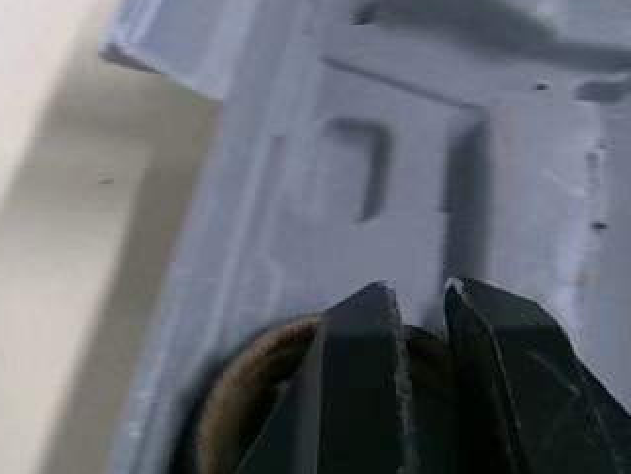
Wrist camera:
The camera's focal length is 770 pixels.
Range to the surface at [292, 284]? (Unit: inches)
4.7 inches
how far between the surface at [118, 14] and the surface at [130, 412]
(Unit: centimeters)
6.7 centimeters
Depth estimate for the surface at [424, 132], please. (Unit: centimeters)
13.9 centimeters
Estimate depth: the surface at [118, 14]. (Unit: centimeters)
12.7 centimeters
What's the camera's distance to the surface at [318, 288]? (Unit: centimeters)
12.0 centimeters
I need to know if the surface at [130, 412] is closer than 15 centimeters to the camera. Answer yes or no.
yes
